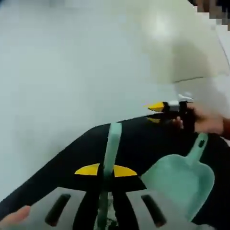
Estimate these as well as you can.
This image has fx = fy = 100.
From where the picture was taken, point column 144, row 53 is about 50 cm away.
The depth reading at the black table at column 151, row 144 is 30 cm.
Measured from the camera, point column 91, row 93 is 71 cm away.
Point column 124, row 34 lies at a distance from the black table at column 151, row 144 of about 63 cm.
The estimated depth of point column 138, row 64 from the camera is 53 cm.
